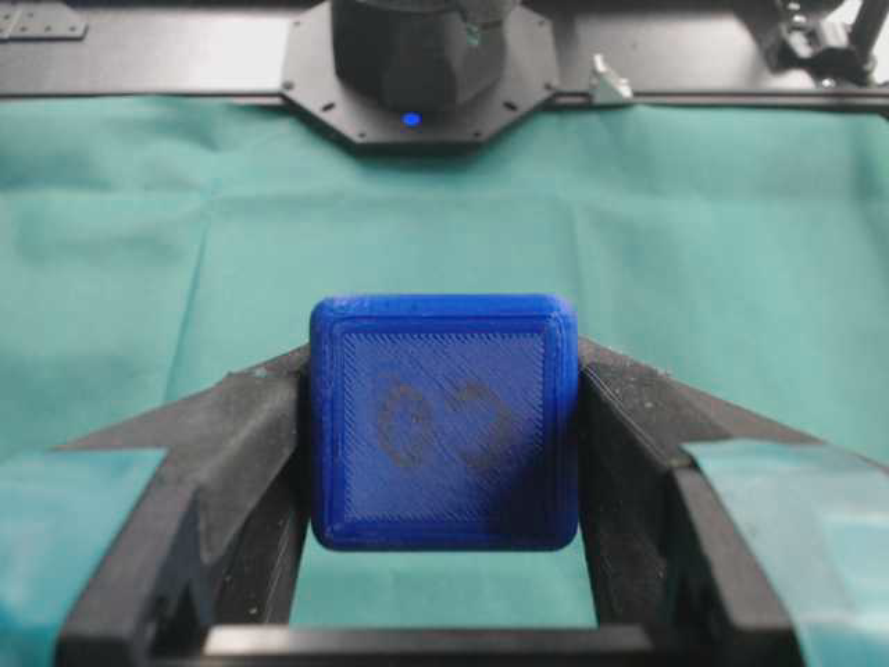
breadth of the blue block:
1.6 inches
